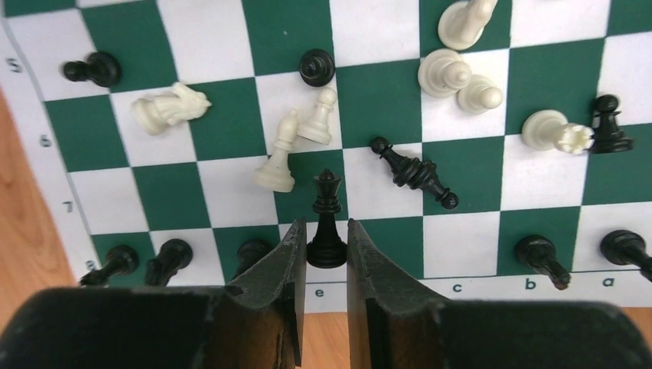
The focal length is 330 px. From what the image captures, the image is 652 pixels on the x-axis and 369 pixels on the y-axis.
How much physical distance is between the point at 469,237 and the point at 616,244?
2.60 inches

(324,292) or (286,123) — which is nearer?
(286,123)

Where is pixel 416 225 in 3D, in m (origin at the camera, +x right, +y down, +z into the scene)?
(0.042, 0.019, 0.167)

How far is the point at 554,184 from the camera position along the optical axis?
6.07 inches

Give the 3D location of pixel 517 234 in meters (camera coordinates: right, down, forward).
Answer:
(0.092, 0.023, 0.164)

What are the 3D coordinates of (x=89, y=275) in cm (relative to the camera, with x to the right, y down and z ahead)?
(-12.3, 4.5, 16.6)

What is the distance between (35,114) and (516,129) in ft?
0.769

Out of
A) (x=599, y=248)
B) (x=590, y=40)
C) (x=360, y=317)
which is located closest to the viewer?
(x=360, y=317)

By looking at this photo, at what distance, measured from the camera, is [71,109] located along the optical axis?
16.5cm

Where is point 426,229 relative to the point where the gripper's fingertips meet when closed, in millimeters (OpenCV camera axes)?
(49, 4, 18)

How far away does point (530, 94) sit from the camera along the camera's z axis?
0.468ft

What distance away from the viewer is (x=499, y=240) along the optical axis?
0.166 metres

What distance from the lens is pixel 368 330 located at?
2.72 inches

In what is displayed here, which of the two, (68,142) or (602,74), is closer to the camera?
(602,74)

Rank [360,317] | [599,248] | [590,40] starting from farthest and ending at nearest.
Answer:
[599,248], [590,40], [360,317]

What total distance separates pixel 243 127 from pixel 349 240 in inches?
3.08

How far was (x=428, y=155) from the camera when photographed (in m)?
0.156

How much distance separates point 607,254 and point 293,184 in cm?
15.5

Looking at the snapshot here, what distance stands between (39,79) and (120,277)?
0.369 ft

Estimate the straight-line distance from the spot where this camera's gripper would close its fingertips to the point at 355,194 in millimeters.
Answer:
25

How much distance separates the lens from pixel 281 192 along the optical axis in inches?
6.64

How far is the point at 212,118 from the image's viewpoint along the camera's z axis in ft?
0.522

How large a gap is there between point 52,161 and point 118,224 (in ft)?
0.152

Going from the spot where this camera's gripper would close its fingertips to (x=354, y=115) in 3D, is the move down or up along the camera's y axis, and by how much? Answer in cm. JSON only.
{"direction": "up", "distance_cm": 5.0}

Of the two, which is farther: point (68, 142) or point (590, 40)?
point (68, 142)

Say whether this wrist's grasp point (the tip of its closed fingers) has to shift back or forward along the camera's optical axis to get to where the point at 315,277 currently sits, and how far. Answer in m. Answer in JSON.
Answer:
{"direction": "forward", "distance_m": 0.033}

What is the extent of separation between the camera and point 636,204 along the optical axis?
15.4 cm
